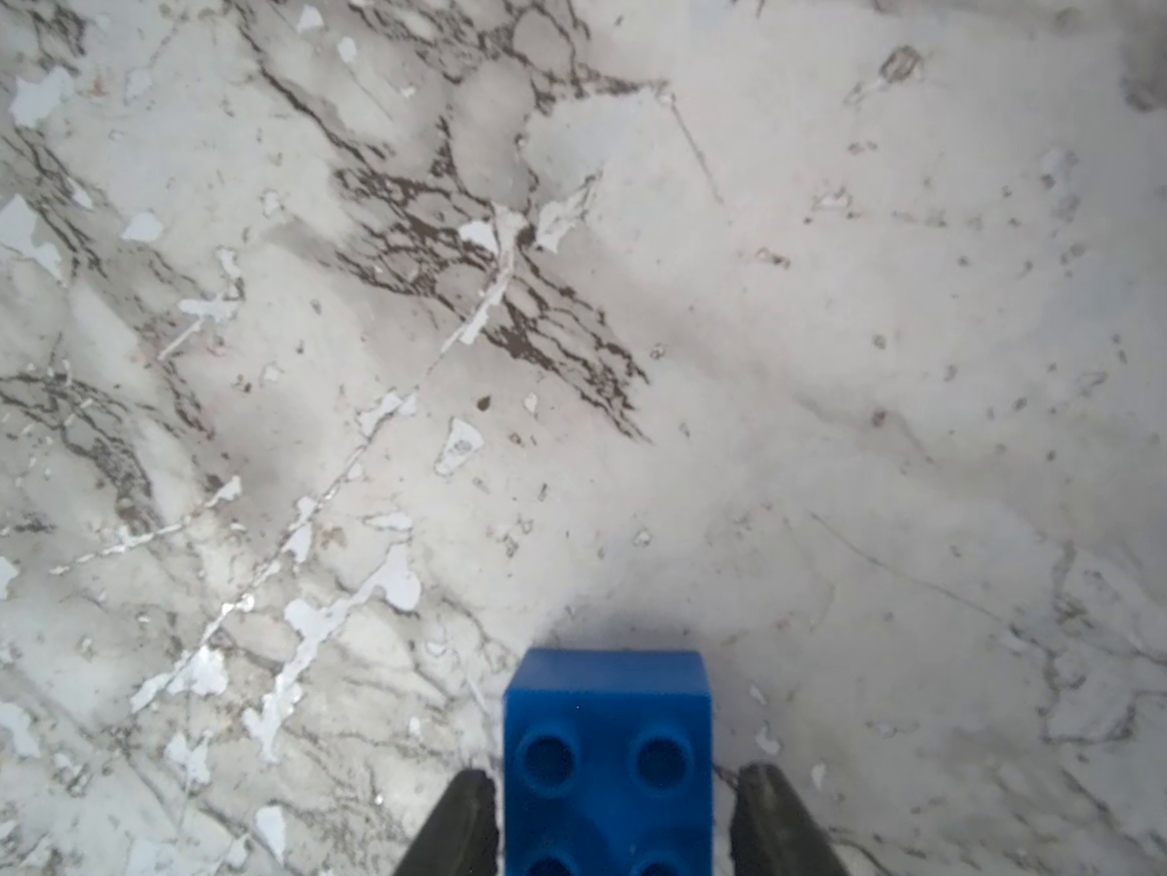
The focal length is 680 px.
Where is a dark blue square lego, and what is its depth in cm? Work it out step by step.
Location: (610, 715)
Endpoints: (506, 783), (712, 784)
Size in the image = √((712 - 506)² + (784 - 783)²) = 206 px
Actual size ≈ 2.9 cm
Depth = focal length × actual size / size in the image = 680 × 2.9 / 206 = 9.6 cm
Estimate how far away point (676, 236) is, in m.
0.118
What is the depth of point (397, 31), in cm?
12.2
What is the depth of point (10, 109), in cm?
12.6
